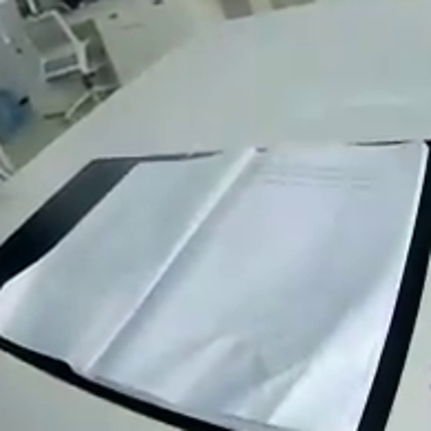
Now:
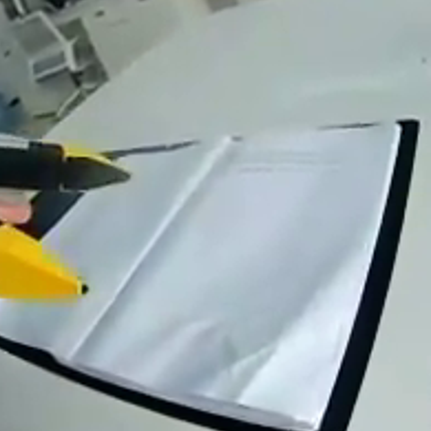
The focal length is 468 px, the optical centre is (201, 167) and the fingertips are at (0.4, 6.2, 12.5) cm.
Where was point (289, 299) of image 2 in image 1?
[320, 317]
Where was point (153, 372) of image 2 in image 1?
[180, 388]
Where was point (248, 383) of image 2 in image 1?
[280, 403]
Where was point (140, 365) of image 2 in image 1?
[165, 380]
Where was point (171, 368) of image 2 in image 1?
[198, 384]
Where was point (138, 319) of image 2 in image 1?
[161, 332]
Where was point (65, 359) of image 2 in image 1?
[83, 370]
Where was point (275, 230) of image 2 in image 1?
[303, 246]
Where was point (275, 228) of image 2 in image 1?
[303, 244]
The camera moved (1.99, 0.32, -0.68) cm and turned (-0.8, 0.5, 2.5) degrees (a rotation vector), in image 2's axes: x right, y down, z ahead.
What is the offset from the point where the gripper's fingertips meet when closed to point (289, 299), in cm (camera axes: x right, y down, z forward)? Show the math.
Match in image 1: (320, 317)
Lens distortion: too large to triangulate
Estimated depth ≈ 28.6 cm
Right of the camera ≈ 5.6 cm
Down from the camera ≈ 8.4 cm
From the fingertips = (right, down, depth) - fingertips = (5.6, 8.4, 28.6) - (0.4, 6.2, 12.5) = (5.2, 2.2, 16.1) cm
Between the fingers? no
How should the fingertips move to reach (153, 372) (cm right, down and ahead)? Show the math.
Match in image 1: (180, 388)
Lens distortion: too large to triangulate
Estimated depth ≈ 27.7 cm
Right of the camera ≈ -3.0 cm
Down from the camera ≈ 13.1 cm
From the fingertips = (right, down, depth) - fingertips = (-3.0, 13.1, 27.7) - (0.4, 6.2, 12.5) = (-3.4, 6.9, 15.2) cm
Between the fingers? no
